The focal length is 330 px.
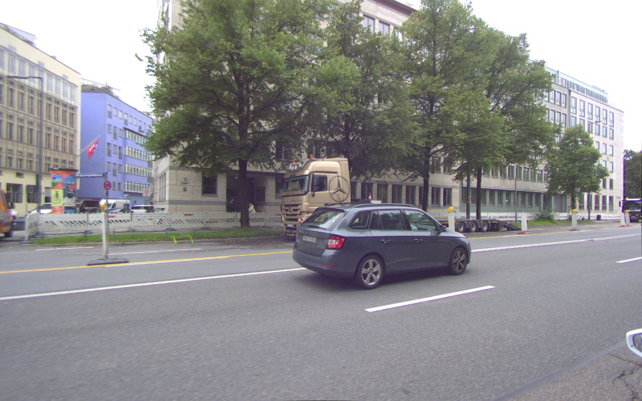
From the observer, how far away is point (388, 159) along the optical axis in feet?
65.8

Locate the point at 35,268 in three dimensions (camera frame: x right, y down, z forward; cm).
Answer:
(-637, 140, 727)

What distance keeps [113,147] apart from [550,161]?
6329cm

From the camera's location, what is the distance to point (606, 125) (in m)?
61.4

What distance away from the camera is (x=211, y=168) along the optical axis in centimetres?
1977

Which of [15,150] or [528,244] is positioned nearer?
[528,244]

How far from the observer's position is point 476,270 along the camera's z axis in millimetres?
7372

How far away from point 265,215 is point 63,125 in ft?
112

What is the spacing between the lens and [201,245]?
12179mm

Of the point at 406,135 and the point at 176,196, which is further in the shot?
the point at 176,196

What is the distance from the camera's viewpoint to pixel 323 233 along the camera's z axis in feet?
17.4

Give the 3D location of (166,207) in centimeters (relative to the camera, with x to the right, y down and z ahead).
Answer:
(-1086, 29, 2276)

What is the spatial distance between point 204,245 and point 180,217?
34.2 feet

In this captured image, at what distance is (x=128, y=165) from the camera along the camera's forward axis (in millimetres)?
56059

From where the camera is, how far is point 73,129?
142 feet

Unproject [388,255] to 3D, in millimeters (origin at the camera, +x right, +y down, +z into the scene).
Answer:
(1185, 931, 6025)

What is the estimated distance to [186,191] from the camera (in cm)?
2337

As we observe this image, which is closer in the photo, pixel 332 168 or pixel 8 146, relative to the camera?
pixel 332 168

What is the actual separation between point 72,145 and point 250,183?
3033cm

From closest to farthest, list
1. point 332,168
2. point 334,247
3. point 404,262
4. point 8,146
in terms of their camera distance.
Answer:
point 334,247
point 404,262
point 332,168
point 8,146

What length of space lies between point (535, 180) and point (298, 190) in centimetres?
4647

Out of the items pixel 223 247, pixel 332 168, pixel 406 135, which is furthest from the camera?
pixel 406 135

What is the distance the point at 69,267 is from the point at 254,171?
18.9m
